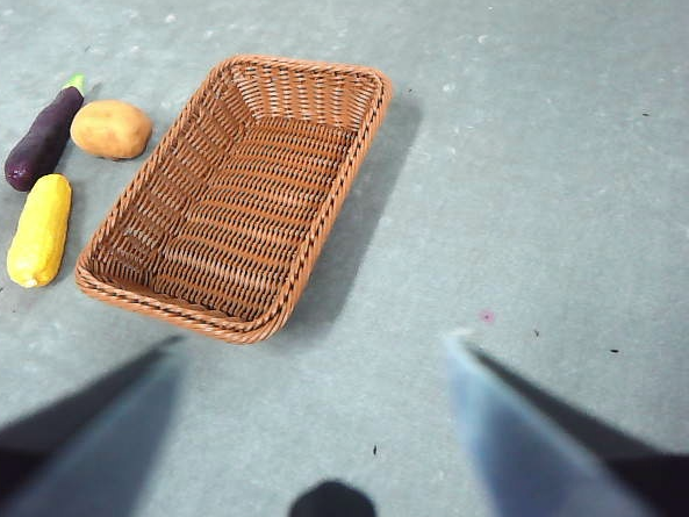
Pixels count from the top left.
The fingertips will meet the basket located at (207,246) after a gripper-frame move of 10.9 cm left, 10.3 cm down and 33.4 cm forward.
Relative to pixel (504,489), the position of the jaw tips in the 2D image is higher.
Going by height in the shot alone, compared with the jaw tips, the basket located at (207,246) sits higher.
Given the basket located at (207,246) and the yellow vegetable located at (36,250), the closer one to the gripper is the basket.
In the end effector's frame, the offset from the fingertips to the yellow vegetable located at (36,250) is 26.5 cm left, 10.6 cm down and 33.4 cm forward.
